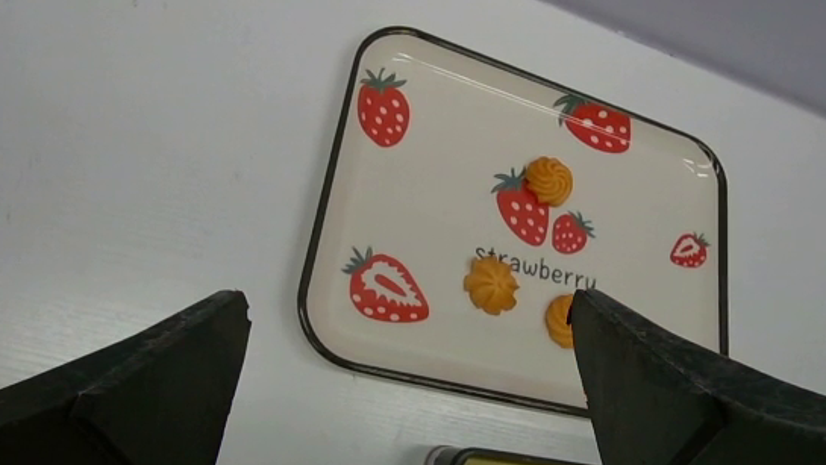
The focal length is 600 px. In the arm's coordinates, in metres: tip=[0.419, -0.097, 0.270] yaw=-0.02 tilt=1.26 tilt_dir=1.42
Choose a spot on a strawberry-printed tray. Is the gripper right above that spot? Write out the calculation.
Strawberry-printed tray: at (432, 190)
Where the gripper would land: (280, 388)
Offset right in the image ≈ 0.100 m
Offset up in the image ≈ 0.147 m
Image right, in the arm's axes = (cos(yaw), sin(yaw)) = (cos(-0.02), sin(-0.02)) = (1.000, -0.020)
Image up, in the arm's axes = (-sin(yaw), cos(yaw)) = (0.020, 1.000)
Move = offset right · image right + offset up · image up = 0.100 · (1.000, -0.020) + 0.147 · (0.020, 1.000) = (0.103, 0.145) m
Target = tip + move = (0.419, -0.097) + (0.103, 0.145) = (0.522, 0.048) m
Distance to move = √(0.103² + 0.145²) = 0.178 m
Lined up (within 0.02 m)? 0.178 ≥ 0.02, so no
